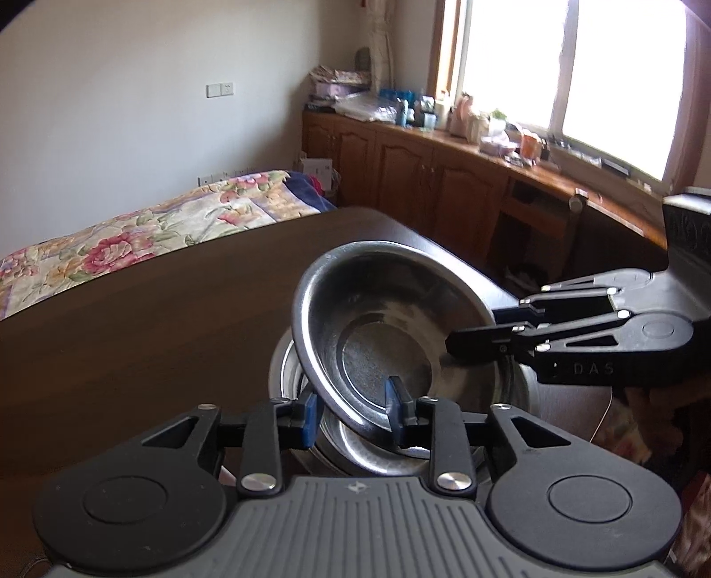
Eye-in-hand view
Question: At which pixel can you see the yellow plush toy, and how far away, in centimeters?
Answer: This photo doesn't show any yellow plush toy.

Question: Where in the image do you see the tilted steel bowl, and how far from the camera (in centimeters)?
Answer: column 391, row 325, 20.9 centimeters

